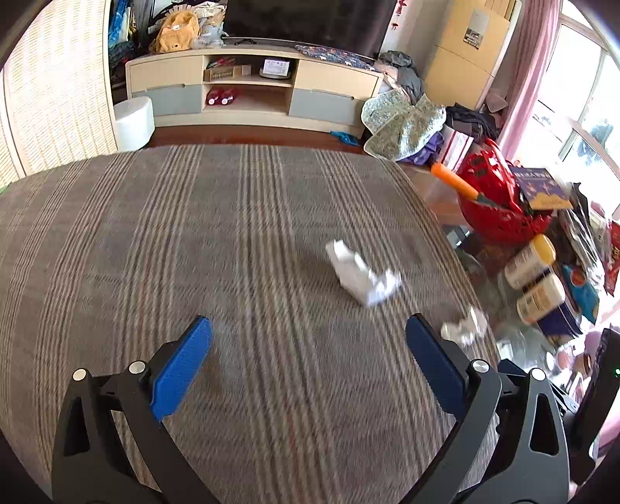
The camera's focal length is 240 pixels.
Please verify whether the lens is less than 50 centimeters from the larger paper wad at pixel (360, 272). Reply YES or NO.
YES.
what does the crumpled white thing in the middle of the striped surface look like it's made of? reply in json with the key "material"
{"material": "paper or tissue"}
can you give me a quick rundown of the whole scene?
it's a lived-in room seen from above a brown striped surface, with the gripper's two fingers reaching in from the bottom. there's a low cabinet with a dark screen on it at the back, and a cluttered pile of containers and packages by a bright window on the right.
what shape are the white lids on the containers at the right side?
the lids are round.
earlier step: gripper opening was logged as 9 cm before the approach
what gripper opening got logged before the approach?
the gripper opening was logged as 9 cm.
